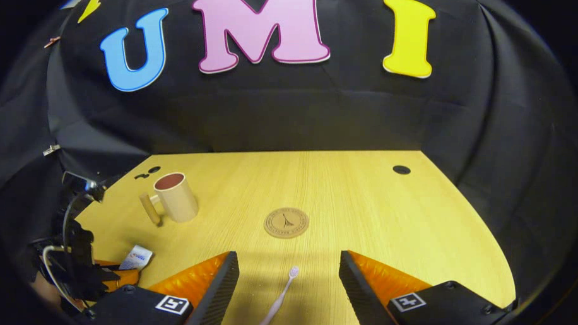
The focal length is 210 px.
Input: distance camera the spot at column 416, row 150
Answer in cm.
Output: About 63.6 centimetres from the camera.
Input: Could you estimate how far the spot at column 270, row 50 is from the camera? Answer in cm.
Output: I'd say 46.8 centimetres.
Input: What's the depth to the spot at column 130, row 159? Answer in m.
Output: Maybe 0.684 metres.
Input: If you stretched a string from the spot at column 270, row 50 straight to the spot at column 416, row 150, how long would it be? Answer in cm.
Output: They're about 61.3 centimetres apart.
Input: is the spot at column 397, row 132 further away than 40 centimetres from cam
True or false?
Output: True.
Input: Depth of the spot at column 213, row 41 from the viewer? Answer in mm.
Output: It's about 439 millimetres away.
